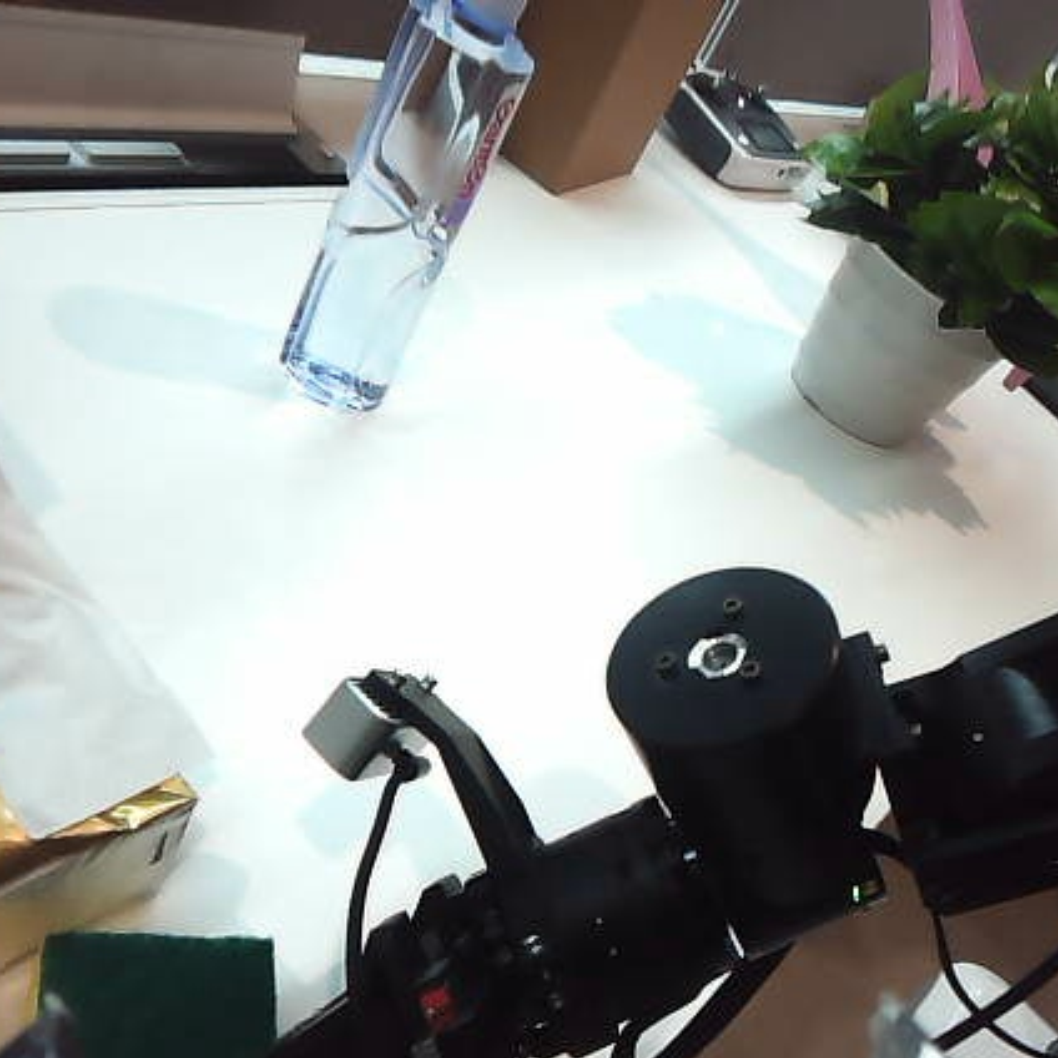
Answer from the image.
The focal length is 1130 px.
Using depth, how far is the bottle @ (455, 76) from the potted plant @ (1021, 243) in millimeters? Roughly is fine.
422 millimeters.

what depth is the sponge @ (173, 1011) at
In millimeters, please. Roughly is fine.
331 millimeters.

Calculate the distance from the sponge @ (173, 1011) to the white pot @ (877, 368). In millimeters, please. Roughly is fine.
704 millimeters.

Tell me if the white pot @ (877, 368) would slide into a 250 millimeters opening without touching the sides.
Yes.

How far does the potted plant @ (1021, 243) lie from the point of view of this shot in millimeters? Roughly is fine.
751 millimeters.

